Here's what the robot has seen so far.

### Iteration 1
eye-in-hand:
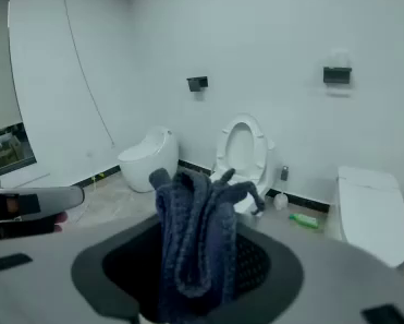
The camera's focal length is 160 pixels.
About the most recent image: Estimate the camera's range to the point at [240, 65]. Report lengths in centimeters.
I'd estimate 116.9 cm.
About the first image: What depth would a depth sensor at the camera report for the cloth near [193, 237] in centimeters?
The cloth near [193, 237] sits about 8.3 cm away.

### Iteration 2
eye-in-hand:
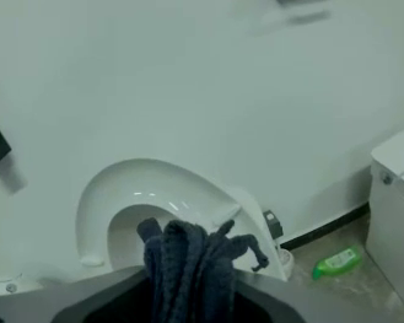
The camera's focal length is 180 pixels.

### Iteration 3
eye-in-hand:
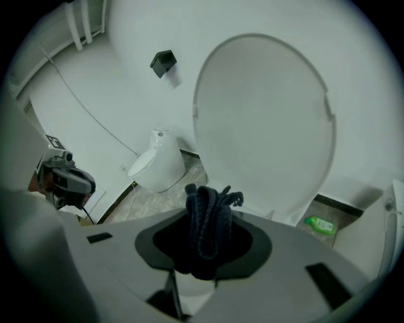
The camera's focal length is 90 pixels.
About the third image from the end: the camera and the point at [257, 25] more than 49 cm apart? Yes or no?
Yes.
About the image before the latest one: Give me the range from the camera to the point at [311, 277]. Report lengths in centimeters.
I'd say 68.4 cm.
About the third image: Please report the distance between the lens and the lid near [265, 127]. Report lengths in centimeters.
Roughly 15.6 cm.
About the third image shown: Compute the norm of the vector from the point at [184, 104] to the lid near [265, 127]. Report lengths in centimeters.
roughly 74.7 cm
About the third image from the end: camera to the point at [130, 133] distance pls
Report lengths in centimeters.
Roughly 215.4 cm from the viewpoint.
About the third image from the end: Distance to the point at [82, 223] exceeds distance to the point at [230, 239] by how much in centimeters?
123.6 cm, approximately.
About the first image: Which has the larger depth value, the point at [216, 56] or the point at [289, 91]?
The point at [216, 56], it's more distant.
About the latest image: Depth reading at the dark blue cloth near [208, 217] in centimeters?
Approximately 7.4 cm.
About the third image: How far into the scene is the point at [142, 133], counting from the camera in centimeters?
I'd estimate 137.4 cm.
